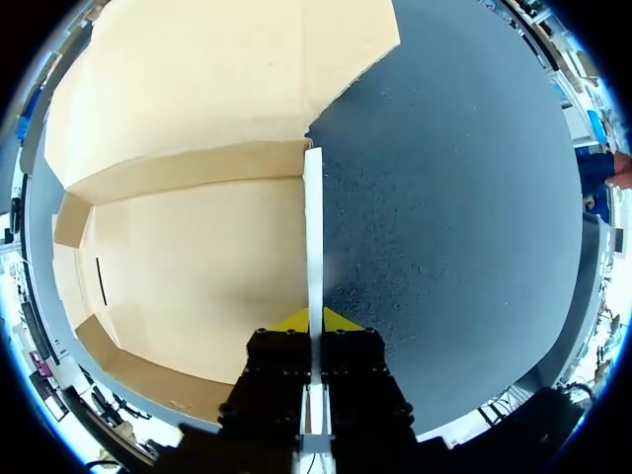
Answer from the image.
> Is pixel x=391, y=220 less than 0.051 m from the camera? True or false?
False
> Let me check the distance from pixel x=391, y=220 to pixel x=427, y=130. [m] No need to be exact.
~0.07 m
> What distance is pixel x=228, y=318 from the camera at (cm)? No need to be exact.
~11 cm
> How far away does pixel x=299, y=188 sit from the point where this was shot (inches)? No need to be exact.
~4 in
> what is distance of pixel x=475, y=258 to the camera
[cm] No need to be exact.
~12 cm
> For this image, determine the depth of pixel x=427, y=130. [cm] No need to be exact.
~11 cm
